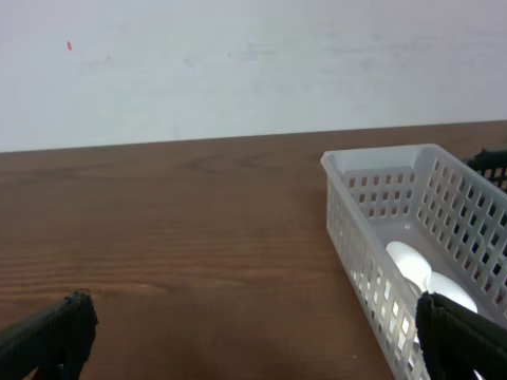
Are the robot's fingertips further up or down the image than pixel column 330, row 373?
Up.

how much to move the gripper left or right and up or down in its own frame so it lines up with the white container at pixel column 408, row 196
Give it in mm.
Right: 174 mm; down: 102 mm.

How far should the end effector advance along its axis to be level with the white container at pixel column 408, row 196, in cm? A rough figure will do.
27 cm.

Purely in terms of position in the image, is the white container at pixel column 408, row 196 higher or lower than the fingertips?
Higher.

